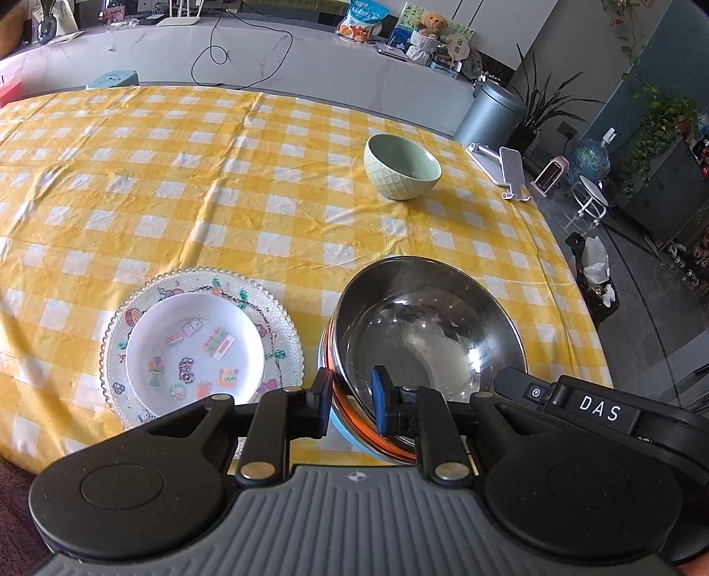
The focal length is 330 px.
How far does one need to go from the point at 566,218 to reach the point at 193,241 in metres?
1.869

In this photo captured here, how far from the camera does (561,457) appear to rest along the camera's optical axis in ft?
0.187

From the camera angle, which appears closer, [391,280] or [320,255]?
[391,280]

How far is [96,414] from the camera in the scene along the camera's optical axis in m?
0.163

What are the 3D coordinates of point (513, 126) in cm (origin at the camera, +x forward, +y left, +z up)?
(124.2, -72.2, 77.1)

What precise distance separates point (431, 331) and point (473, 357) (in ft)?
0.105

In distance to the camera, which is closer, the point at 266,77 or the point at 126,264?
the point at 126,264

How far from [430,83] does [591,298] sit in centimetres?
115.9

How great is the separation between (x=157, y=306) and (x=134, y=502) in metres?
0.184

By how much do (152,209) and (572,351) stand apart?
492 mm

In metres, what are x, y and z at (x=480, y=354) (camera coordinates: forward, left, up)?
(0.197, -0.079, -0.037)

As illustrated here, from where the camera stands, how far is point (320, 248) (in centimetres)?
30.5

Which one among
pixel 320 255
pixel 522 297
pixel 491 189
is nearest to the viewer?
pixel 320 255

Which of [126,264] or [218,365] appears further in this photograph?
[126,264]

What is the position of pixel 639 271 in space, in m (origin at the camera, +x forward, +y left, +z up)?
(1.629, -1.930, 0.162)

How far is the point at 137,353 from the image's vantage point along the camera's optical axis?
17.9 cm

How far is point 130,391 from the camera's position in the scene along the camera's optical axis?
6.75 inches

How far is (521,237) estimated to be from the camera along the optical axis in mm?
435

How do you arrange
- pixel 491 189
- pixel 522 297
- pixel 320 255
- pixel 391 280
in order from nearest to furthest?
pixel 391 280
pixel 320 255
pixel 522 297
pixel 491 189

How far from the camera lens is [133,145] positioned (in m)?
0.309

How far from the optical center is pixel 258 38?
1.032 meters

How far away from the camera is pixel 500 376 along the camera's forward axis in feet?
0.526

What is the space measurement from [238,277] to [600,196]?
6.933ft
